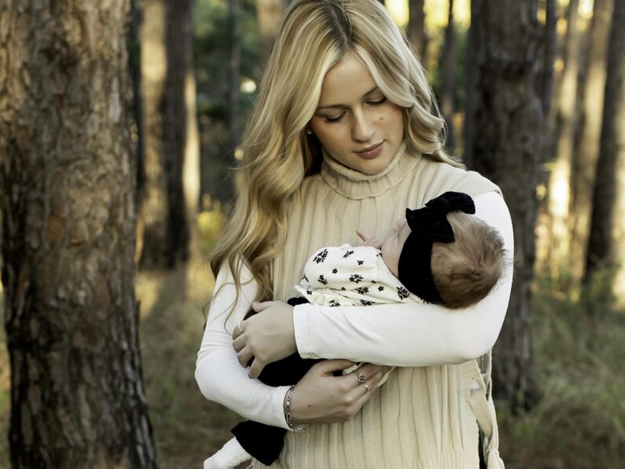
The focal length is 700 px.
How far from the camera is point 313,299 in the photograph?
5.80ft

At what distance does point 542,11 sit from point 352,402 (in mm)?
20566

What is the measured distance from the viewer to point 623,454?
4872 millimetres

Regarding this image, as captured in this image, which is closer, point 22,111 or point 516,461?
point 22,111

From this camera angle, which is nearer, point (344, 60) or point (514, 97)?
point (344, 60)

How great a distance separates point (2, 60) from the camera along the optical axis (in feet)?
9.32

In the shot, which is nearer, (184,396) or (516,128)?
(516,128)

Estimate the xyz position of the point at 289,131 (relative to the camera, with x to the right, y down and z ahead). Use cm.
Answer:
(-6, -28, 188)

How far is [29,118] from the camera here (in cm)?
283

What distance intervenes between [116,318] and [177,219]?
8121mm

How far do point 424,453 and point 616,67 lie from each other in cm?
752

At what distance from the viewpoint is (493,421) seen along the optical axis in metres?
1.83

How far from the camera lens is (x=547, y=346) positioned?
6.69m

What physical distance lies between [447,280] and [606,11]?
32.1 ft

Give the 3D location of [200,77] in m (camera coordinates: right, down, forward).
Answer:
(-3.86, -5.44, 24.36)

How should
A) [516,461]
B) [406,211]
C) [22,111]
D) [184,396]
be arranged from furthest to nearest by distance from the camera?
[184,396], [516,461], [22,111], [406,211]

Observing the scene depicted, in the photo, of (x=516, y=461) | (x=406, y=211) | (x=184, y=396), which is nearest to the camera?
(x=406, y=211)

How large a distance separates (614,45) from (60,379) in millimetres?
7401

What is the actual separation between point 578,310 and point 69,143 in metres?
6.30

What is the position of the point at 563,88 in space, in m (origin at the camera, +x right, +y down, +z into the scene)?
(3.89, -2.26, 10.89)

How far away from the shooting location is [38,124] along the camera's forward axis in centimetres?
283

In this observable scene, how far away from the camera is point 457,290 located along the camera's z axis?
1.59m

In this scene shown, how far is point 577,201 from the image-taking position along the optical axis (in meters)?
9.95
